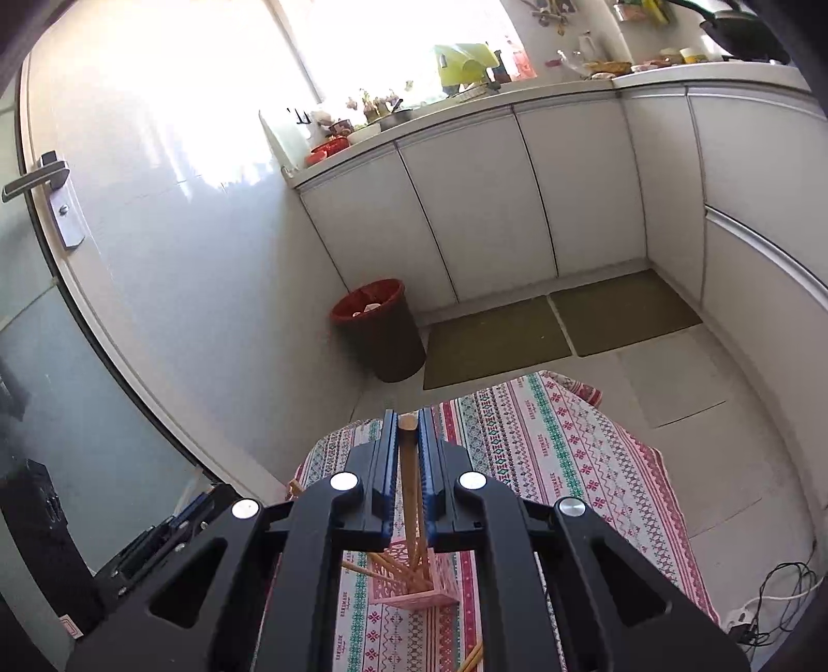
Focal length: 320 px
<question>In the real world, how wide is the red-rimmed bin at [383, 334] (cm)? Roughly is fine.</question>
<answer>Roughly 23 centimetres.</answer>
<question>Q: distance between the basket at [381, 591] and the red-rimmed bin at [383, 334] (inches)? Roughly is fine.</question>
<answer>That's roughly 32 inches.</answer>
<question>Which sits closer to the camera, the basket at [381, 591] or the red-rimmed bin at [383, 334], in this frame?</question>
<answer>The basket is nearer.</answer>
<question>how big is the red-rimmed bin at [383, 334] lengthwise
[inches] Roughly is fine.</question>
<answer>Best guess, 15 inches.</answer>
